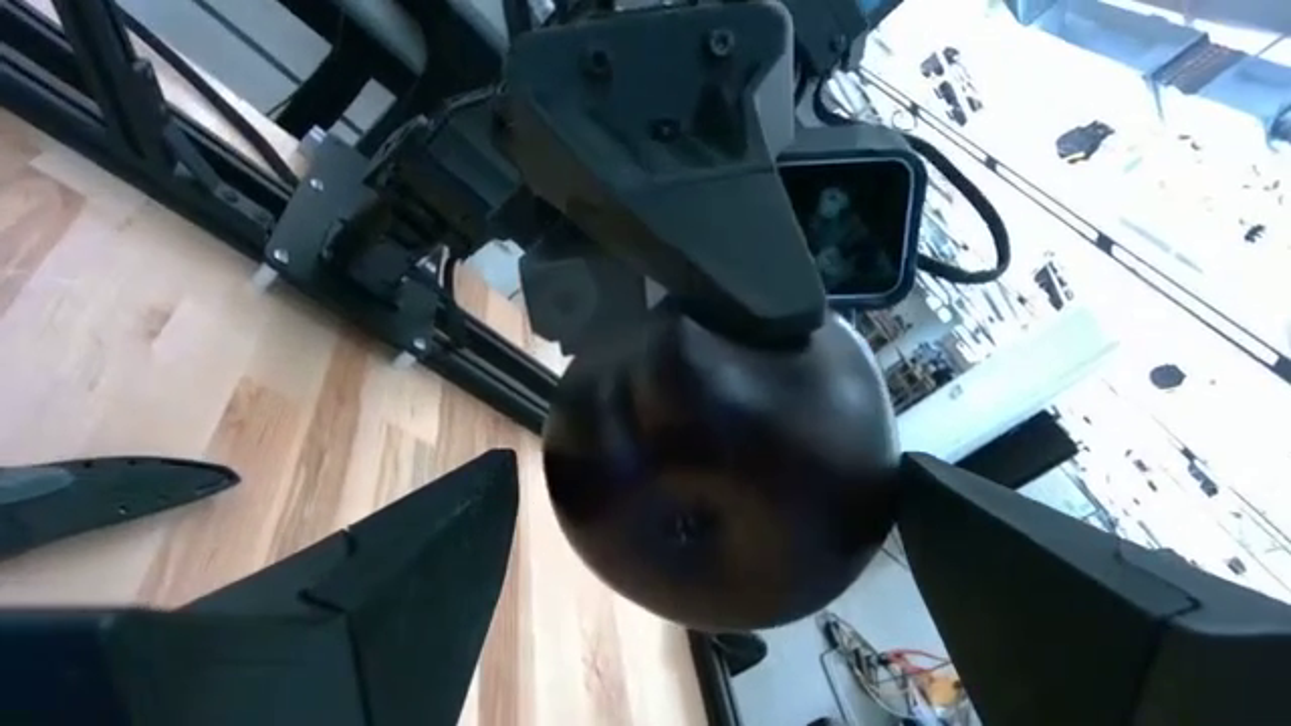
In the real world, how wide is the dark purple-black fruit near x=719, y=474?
Probably around 53 mm.
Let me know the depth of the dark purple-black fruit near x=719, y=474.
About 92 mm from the camera.
